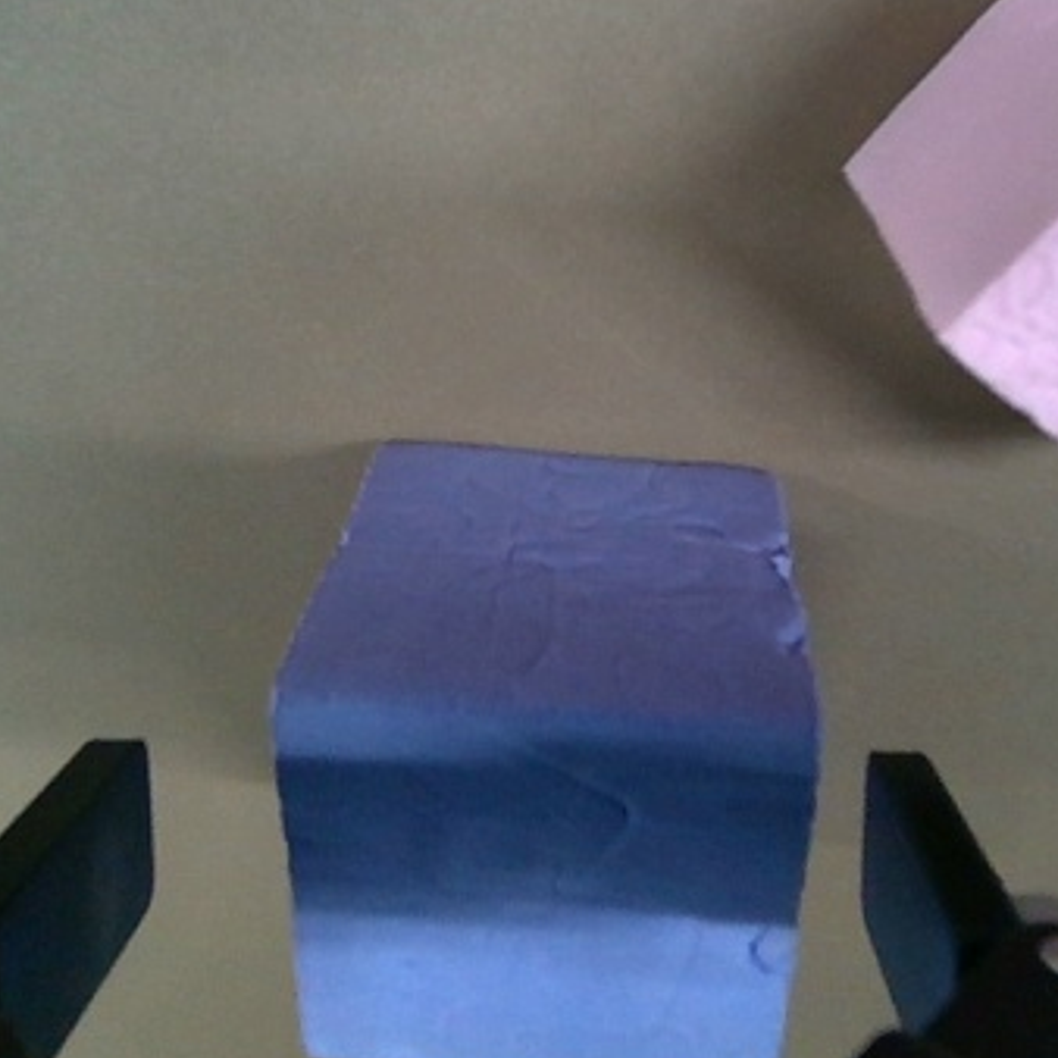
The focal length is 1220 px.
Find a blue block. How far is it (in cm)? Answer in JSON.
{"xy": [546, 718], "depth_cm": 13.0}
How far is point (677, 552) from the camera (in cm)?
15.9
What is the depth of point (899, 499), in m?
0.181
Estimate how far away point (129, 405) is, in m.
0.183
